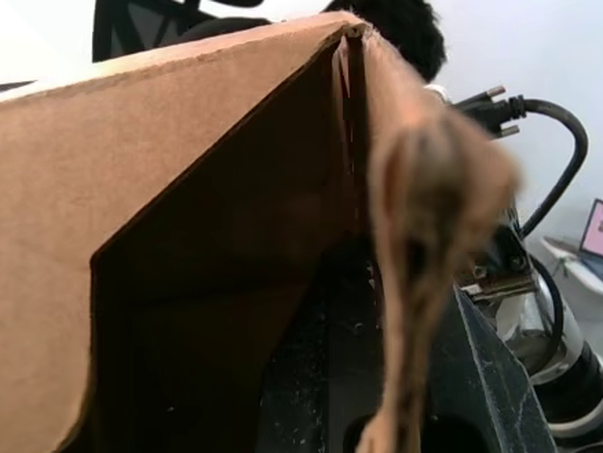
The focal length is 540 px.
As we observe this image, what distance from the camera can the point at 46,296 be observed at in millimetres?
62

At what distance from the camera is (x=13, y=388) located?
2.44 inches

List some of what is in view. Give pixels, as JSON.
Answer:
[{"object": "cardboard wall", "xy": [412, 291]}]

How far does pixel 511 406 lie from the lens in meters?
0.07

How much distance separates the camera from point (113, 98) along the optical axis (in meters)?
0.06

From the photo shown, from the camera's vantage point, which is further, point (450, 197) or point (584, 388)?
point (584, 388)

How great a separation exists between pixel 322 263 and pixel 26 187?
0.04 metres

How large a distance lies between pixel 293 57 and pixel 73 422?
48 mm

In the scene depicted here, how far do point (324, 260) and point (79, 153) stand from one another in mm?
35

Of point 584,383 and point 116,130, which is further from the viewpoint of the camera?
point 584,383

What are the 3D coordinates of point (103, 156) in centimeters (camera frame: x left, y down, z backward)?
(2.2, -0.8, -6.1)

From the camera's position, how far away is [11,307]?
2.44 inches

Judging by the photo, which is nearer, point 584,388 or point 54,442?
point 54,442

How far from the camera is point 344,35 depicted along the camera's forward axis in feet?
0.21

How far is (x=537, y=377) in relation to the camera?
33.2cm

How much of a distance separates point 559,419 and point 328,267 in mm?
335

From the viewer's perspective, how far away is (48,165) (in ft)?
0.20

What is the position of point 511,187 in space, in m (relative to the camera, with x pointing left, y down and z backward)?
(-0.024, -0.004, -0.061)
